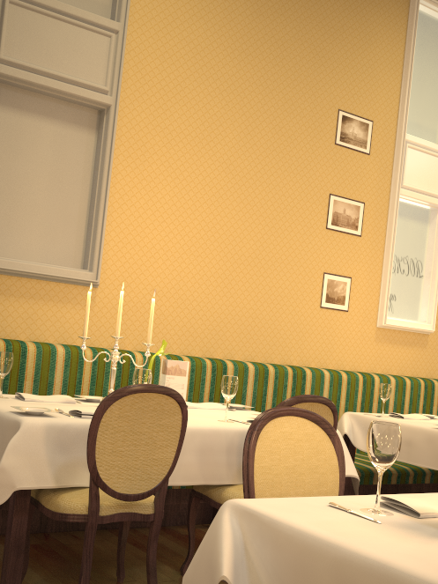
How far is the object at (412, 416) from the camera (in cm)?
551.4
